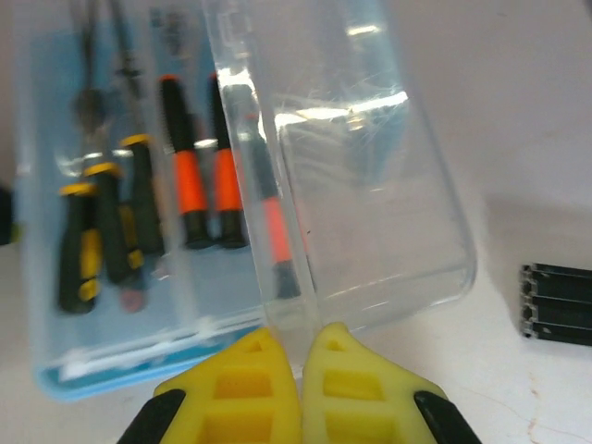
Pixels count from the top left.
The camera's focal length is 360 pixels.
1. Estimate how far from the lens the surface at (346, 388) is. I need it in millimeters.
Maybe 72 mm.
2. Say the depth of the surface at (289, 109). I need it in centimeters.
I'd estimate 33.2 cm.
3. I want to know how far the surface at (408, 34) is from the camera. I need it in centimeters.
It's about 36.1 cm away.
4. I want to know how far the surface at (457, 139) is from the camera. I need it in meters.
Estimated at 0.333 m.
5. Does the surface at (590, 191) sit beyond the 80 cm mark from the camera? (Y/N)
N
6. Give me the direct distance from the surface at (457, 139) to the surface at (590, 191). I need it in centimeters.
Roughly 12.6 cm in a straight line.
